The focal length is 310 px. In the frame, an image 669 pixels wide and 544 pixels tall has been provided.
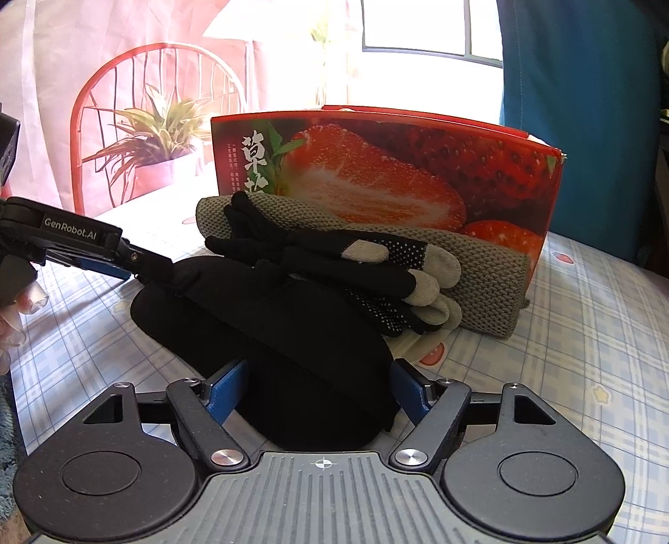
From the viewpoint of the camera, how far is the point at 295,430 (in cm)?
12.1

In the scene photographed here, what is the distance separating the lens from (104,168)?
1.427 feet

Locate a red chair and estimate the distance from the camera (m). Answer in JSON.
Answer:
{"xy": [159, 84], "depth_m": 0.440}

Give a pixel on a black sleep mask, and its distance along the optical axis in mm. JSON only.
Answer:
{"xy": [292, 334], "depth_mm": 159}

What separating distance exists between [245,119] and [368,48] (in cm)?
201.2

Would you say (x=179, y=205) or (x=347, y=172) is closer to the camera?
(x=347, y=172)

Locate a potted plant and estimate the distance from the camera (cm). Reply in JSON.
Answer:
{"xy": [159, 138], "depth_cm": 49.8}

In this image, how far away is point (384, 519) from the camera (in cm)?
4.0

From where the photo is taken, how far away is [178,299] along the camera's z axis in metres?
0.203

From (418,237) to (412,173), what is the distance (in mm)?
44

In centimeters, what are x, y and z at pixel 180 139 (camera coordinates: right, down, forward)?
(-28.3, -31.3, 53.6)

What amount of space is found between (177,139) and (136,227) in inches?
10.70

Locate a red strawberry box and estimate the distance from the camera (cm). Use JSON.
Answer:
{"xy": [397, 176], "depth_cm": 20.3}

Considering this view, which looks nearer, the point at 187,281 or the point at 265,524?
the point at 265,524

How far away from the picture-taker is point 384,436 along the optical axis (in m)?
0.125

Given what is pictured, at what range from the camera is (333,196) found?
0.240 meters

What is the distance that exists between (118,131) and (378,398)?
1.956ft

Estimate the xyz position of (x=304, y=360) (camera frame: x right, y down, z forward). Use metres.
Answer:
(-0.007, 0.031, 0.140)

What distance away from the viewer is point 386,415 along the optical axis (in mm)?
122

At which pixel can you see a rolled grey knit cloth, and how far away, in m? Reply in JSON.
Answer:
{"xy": [480, 268], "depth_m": 0.176}

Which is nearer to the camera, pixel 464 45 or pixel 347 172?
pixel 347 172

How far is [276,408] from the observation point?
0.410 ft
